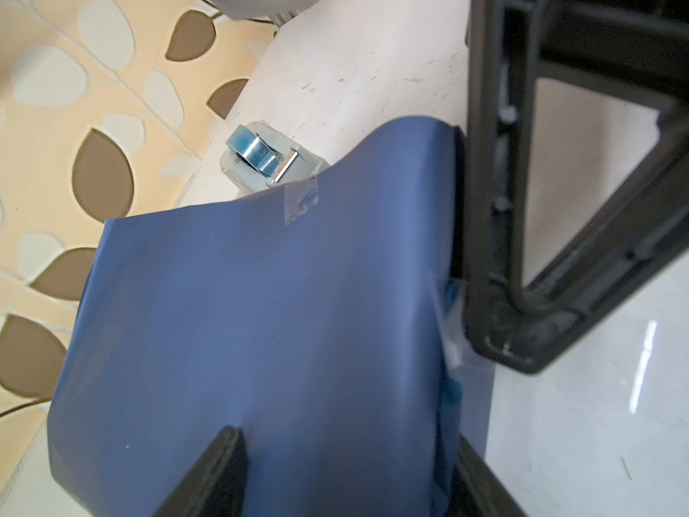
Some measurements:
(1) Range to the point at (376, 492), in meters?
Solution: Estimated at 0.077 m.
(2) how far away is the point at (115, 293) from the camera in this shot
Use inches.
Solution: It's 8.0 in away.
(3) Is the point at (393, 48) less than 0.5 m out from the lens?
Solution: yes
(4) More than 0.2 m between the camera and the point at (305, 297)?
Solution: no
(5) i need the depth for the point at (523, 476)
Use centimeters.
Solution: Approximately 12.0 cm.
